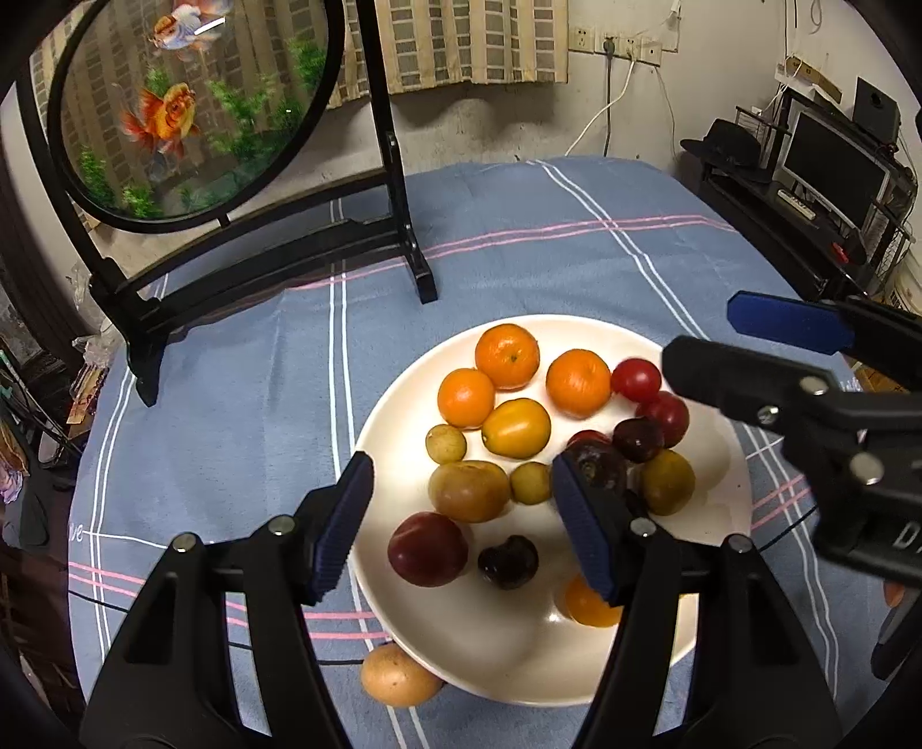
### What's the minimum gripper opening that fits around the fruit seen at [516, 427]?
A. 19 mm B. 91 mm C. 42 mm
C. 42 mm

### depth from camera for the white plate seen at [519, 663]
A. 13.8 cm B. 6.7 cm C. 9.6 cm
A. 13.8 cm

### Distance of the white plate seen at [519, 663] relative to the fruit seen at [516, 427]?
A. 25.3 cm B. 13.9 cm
B. 13.9 cm

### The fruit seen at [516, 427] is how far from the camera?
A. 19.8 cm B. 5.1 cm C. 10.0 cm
A. 19.8 cm

